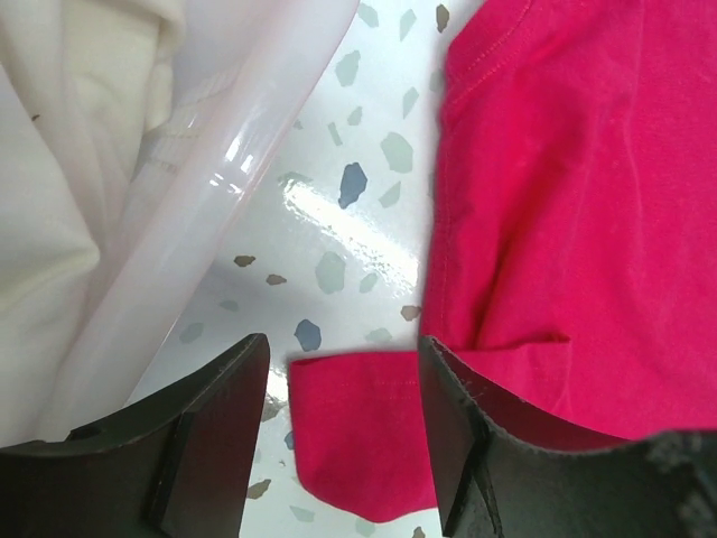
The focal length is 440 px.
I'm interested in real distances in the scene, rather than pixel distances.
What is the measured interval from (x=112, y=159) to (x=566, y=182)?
0.673ft

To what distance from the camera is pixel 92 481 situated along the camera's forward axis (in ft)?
0.170

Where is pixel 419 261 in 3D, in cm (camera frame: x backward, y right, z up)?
(-22.1, 2.7, 0.6)

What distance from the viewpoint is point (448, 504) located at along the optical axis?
0.099 meters

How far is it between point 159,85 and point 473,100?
5.54 inches

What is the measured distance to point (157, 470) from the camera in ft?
0.224

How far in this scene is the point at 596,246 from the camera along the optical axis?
0.826 ft

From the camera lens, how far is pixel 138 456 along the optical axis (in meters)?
0.062

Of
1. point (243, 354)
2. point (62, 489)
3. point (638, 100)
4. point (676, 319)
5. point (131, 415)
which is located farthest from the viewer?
point (676, 319)

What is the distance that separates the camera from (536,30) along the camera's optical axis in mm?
215

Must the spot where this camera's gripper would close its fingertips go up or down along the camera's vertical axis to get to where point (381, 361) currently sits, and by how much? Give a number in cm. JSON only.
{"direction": "down", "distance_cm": 2.0}

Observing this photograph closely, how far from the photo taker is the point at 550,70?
22.1cm

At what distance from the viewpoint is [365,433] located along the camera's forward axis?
0.222 meters

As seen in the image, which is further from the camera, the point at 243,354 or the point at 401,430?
the point at 401,430

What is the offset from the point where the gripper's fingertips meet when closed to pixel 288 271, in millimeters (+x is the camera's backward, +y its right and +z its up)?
(-52, -27, 25)

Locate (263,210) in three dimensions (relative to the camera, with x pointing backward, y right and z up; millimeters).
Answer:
(-193, -45, 28)

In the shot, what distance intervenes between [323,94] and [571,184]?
13.3 cm

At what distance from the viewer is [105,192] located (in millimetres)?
151

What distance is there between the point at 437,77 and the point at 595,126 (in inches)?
3.55

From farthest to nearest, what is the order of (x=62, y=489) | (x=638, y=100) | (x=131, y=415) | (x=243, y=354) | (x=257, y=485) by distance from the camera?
(x=638, y=100) > (x=257, y=485) > (x=243, y=354) > (x=131, y=415) > (x=62, y=489)

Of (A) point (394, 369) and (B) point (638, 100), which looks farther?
(B) point (638, 100)

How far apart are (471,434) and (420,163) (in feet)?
0.520

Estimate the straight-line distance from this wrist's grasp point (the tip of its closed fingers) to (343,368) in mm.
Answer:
68

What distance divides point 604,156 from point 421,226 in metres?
0.118

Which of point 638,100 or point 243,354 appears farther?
point 638,100

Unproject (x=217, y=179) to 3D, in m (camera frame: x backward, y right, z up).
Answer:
(-0.109, -0.037, 0.023)

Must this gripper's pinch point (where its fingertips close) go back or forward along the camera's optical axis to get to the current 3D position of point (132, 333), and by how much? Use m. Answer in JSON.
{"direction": "back", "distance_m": 0.037}
